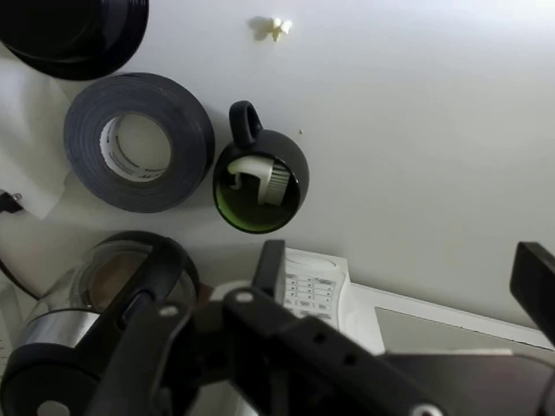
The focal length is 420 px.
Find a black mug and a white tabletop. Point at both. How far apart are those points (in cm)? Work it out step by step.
Black mug: pixel (291, 151), depth ≈ 44.0 cm
White tabletop: pixel (395, 138), depth ≈ 51.7 cm
Offset across the image ≈ 12.5 cm
Depth offset = 51.7 - 44.0 = 7.7 cm
Total distance = √(offset across the image² + depth offset²) = √(12.5² + 7.7²) = 14.7 cm
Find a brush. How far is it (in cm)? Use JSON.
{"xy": [264, 173], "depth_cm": 42.5}
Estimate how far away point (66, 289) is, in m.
0.518
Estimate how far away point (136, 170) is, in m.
0.512
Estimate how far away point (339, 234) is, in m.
0.566
